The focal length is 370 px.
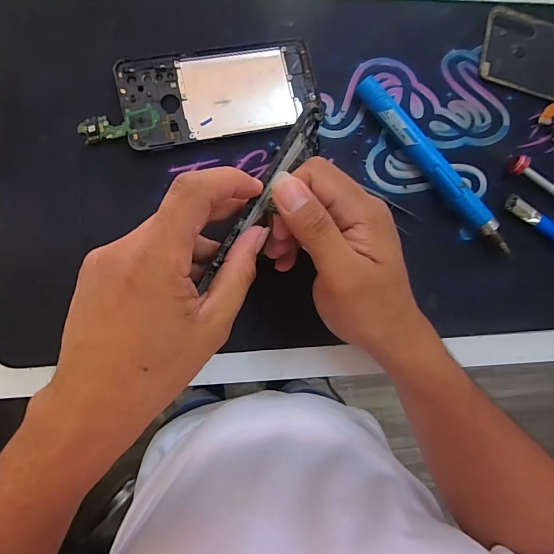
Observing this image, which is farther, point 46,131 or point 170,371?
point 46,131

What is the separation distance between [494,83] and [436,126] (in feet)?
0.24

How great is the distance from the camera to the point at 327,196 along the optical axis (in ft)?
0.70

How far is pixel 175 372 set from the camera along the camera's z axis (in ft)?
0.62

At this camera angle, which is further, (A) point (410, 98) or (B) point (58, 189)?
(A) point (410, 98)

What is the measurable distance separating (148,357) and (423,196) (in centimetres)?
25.4

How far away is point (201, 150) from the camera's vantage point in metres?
0.30

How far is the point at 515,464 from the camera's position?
265 mm

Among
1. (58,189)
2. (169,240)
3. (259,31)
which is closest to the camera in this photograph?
(169,240)

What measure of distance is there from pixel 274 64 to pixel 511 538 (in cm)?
40.5

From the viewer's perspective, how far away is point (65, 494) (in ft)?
0.67

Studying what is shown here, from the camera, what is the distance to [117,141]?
0.943ft

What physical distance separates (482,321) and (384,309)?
0.15m

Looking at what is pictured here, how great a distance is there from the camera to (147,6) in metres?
0.30

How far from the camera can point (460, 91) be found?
0.33 metres

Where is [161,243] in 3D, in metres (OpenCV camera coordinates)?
(-0.054, -0.015, 0.173)

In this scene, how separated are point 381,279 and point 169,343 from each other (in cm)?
11.7

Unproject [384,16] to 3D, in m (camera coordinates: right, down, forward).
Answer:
(0.097, -0.234, 0.338)

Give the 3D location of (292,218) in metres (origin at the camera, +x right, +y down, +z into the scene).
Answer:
(0.009, -0.033, 0.209)

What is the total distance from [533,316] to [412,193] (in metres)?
0.15

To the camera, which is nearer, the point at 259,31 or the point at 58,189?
the point at 58,189

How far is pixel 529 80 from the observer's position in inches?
13.33

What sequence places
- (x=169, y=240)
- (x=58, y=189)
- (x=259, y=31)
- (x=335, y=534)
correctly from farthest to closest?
1. (x=259, y=31)
2. (x=58, y=189)
3. (x=335, y=534)
4. (x=169, y=240)
